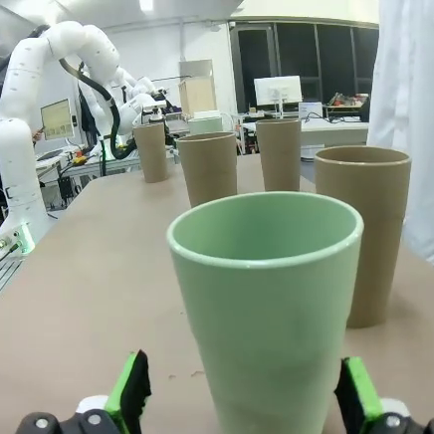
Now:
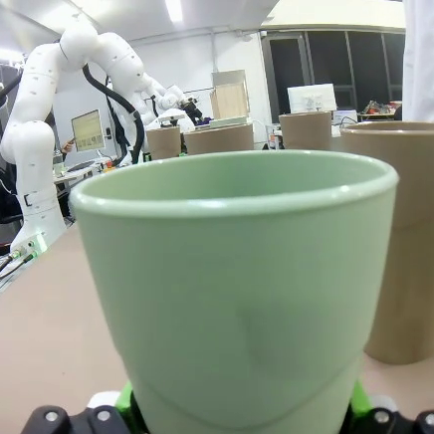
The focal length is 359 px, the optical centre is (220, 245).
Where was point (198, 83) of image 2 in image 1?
[166, 71]
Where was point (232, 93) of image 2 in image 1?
[202, 86]
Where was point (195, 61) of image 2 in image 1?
[164, 50]
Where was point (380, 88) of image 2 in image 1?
[347, 80]
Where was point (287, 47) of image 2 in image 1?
[255, 38]
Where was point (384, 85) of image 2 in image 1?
[351, 78]
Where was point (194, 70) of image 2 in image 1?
[162, 59]
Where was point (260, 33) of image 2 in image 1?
[229, 23]
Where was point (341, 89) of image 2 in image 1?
[308, 80]
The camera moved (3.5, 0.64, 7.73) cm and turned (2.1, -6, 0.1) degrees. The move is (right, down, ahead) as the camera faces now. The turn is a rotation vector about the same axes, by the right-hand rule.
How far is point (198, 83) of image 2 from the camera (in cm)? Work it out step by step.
In image 1: (166, 71)
Lens distortion: too large to triangulate
Depth ≈ 523.3 cm
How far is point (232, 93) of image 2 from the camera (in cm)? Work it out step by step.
In image 1: (202, 86)
Lens distortion: too large to triangulate
Depth ≈ 230.4 cm
